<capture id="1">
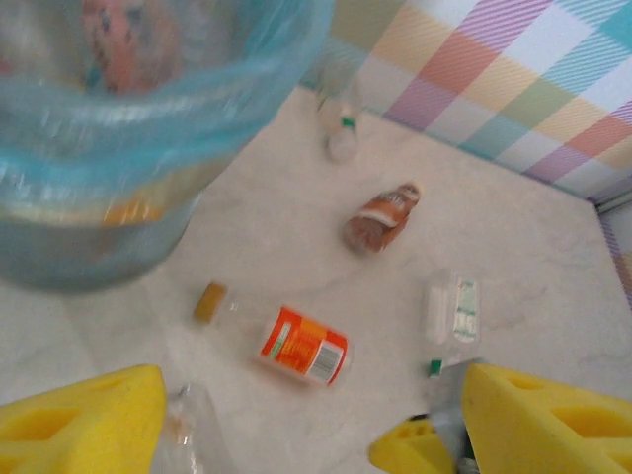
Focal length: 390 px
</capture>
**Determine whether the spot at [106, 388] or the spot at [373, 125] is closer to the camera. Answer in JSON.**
{"value": "spot at [106, 388]"}

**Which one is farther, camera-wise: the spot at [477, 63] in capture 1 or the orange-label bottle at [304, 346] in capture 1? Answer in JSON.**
{"value": "spot at [477, 63] in capture 1"}

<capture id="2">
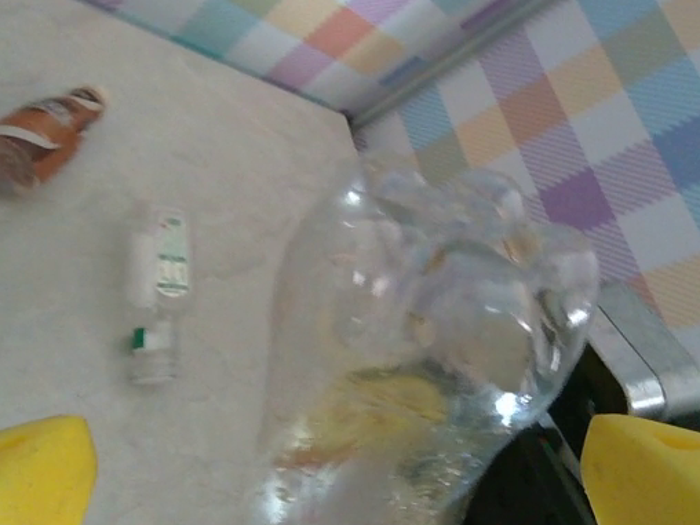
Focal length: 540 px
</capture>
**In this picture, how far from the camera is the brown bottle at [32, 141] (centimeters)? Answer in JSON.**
{"value_cm": 42.0}

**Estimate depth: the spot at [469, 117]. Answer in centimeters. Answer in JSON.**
{"value_cm": 95.2}

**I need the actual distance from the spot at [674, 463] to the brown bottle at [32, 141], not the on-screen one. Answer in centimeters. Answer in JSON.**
{"value_cm": 47.4}

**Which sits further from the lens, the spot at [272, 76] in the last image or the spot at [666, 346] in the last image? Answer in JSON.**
{"value": "spot at [272, 76] in the last image"}

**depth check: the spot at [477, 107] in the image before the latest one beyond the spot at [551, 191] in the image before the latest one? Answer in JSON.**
{"value": false}

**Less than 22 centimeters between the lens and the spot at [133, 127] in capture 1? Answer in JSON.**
{"value": true}

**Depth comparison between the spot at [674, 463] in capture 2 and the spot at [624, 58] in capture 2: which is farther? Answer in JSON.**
{"value": "spot at [624, 58] in capture 2"}

